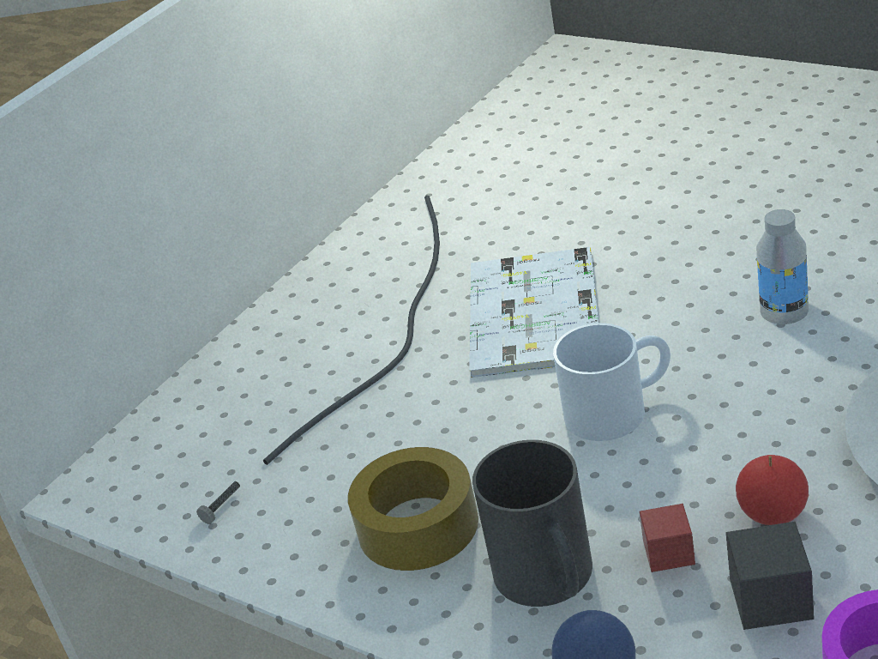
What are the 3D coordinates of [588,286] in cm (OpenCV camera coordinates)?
(16.5, -4.8, 162.1)

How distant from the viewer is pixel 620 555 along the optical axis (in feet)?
4.260

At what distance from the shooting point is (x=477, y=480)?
124.9 cm

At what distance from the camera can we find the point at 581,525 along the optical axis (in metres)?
1.249

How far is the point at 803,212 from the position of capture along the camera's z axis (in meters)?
1.680

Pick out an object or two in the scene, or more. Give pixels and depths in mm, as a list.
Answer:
- bolt (209, 510): 1420 mm

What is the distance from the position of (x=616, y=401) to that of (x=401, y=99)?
650 mm

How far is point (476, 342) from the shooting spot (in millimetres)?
1573

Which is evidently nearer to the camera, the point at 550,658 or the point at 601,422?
the point at 550,658

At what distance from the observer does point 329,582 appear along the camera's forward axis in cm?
133.6

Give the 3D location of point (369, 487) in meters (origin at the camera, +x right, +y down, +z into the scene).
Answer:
(-0.064, 0.146, 1.359)

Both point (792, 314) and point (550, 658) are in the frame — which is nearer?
point (550, 658)

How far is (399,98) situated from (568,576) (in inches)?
33.95

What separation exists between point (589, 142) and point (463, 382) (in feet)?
1.615

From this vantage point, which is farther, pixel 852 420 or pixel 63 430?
pixel 63 430

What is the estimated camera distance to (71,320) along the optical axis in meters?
1.502

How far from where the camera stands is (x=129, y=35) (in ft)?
4.878

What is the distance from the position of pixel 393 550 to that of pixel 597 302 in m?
0.427
